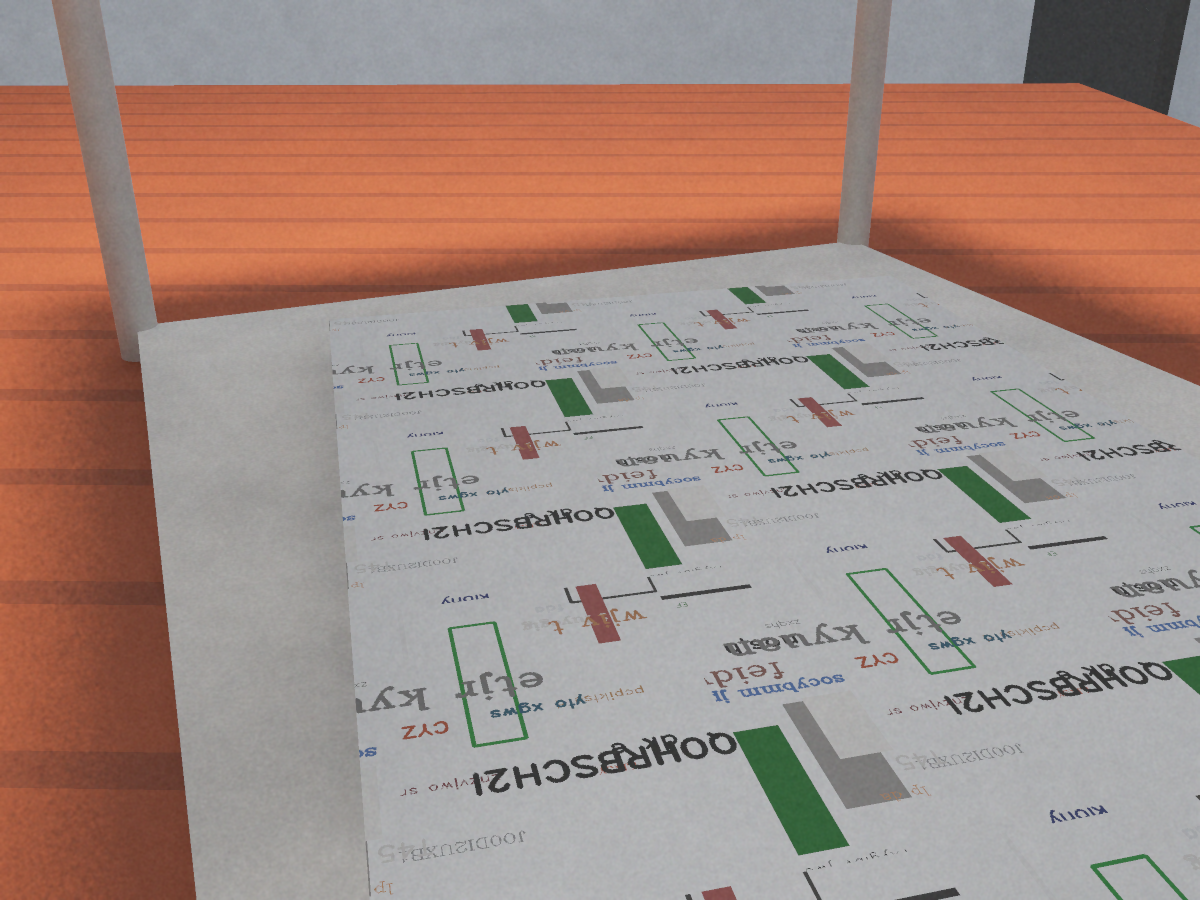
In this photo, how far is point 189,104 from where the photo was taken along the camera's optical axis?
806 millimetres

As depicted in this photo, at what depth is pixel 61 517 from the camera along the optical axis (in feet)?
0.81

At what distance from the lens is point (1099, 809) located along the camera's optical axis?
13.6 centimetres

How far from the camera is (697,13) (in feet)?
9.56

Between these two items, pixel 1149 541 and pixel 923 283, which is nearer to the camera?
pixel 1149 541

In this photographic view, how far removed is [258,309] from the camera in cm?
37.8

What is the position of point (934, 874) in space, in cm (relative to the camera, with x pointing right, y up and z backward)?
(3.8, -4.8, -12.7)

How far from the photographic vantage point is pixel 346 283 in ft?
1.33

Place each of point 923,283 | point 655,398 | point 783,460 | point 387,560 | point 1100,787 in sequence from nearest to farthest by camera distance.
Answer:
1. point 1100,787
2. point 387,560
3. point 783,460
4. point 655,398
5. point 923,283

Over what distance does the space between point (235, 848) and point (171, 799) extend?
0.03 m

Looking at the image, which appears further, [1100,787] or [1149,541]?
[1149,541]

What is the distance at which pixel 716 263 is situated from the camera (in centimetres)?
38.9

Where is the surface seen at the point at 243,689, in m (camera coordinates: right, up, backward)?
(-0.055, -0.037, -0.174)

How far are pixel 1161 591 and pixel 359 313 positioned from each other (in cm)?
23.7

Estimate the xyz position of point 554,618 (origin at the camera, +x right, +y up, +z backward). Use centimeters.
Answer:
(-0.7, -2.6, -17.4)

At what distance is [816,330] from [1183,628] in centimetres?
14.1

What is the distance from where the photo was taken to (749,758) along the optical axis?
0.475ft

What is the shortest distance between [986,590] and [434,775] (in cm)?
9.3

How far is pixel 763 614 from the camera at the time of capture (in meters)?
0.17

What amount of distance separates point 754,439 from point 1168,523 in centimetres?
7.8

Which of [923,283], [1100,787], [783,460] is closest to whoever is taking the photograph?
[1100,787]

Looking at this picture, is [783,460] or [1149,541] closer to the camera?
[1149,541]

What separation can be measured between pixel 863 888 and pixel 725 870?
0.01m
